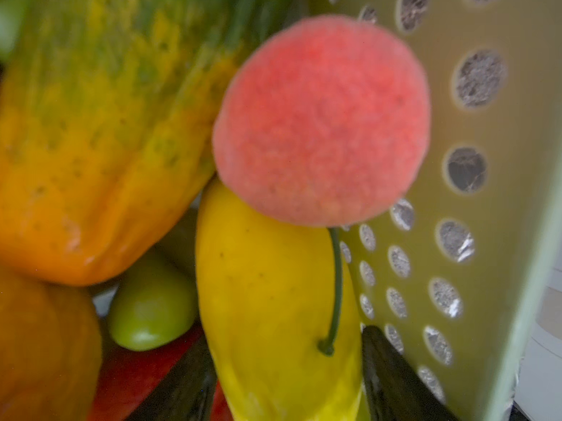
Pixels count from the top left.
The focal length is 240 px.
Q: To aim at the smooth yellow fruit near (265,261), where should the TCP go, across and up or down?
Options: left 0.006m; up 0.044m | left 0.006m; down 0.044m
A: left 0.006m; up 0.044m
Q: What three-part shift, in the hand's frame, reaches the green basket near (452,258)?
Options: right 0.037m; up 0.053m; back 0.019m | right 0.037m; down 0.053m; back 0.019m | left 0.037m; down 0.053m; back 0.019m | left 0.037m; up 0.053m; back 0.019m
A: right 0.037m; up 0.053m; back 0.019m
